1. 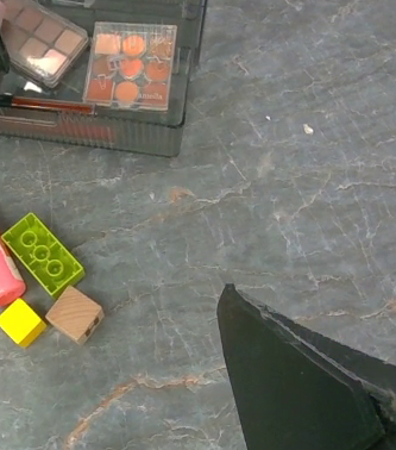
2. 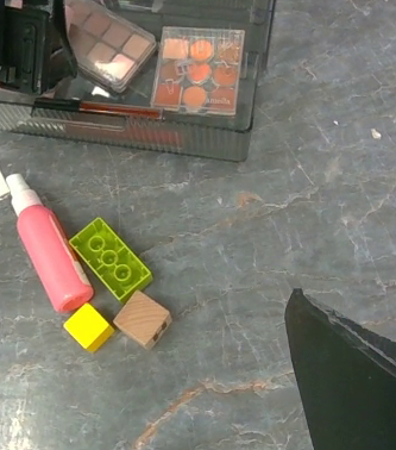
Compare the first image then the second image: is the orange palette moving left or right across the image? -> right
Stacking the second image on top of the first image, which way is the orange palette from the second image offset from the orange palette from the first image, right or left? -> right
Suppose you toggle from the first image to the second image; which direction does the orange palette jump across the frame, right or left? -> right
